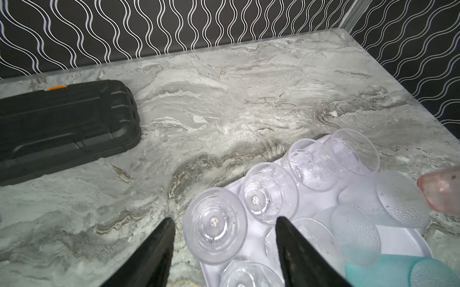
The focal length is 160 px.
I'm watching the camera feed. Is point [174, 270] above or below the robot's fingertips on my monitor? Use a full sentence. Point [174, 270] appears below the robot's fingertips in the picture.
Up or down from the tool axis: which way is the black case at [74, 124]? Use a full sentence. In the end effector's frame, the vertical direction toward the black case at [74, 124] is down.
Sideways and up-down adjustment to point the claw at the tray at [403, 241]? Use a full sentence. In the wrist camera view, aligning the jaws with the tray at [403, 241] takes a move of 13.1in right and 8.5in down.
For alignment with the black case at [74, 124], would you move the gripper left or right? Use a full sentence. To center on the black case, the arm must translate left.
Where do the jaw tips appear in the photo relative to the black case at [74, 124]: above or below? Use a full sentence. In the photo, the jaw tips are below the black case at [74, 124].
